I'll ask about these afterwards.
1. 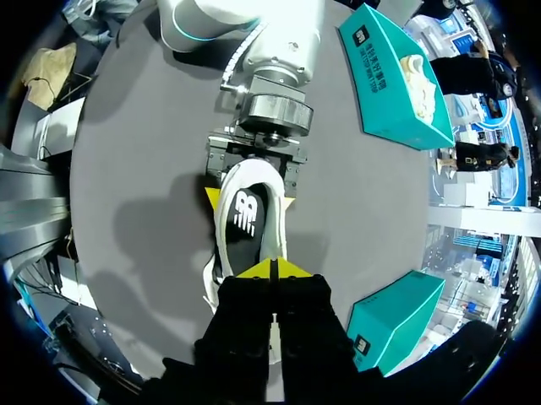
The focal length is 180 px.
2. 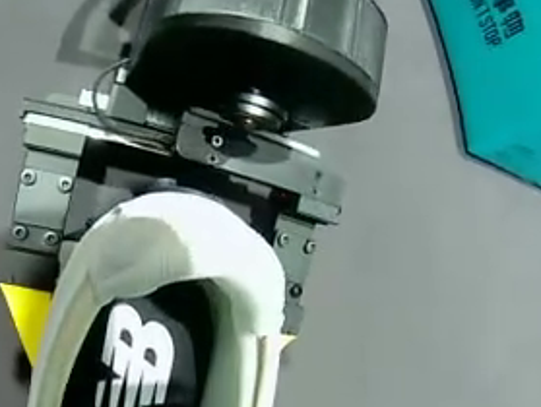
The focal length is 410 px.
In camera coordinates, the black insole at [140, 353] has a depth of 15 cm.
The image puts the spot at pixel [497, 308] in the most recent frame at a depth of 31 cm.
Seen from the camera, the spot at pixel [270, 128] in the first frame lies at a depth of 17 cm.
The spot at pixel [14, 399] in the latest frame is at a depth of 15 cm.
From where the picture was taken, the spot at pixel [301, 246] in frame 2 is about 18 cm away.
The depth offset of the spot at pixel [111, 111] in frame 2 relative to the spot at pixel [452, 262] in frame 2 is -14 cm.
